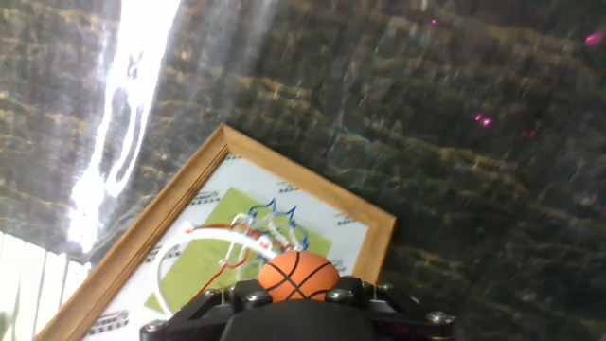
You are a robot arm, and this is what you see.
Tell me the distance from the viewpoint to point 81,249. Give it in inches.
26.5 inches.
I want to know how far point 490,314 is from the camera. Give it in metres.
0.567 metres.
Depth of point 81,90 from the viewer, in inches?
23.1 inches.
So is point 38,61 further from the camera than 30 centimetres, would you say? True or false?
True.
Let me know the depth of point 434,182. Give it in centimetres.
52.7 centimetres.
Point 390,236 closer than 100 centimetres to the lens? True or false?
True.
